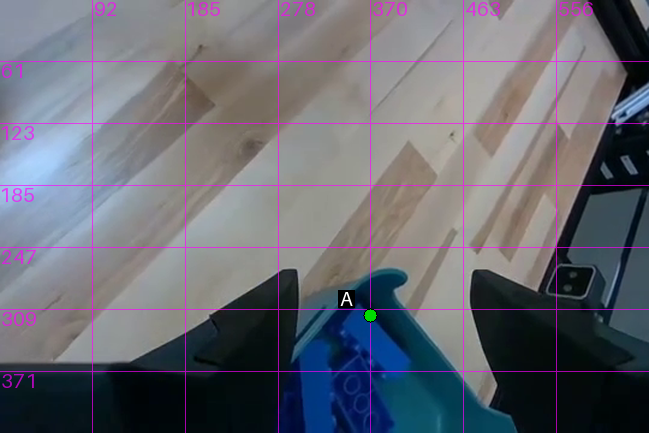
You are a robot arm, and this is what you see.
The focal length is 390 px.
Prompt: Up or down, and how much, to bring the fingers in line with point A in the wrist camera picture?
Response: Around 103mm down, I think.

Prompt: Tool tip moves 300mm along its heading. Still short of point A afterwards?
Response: No

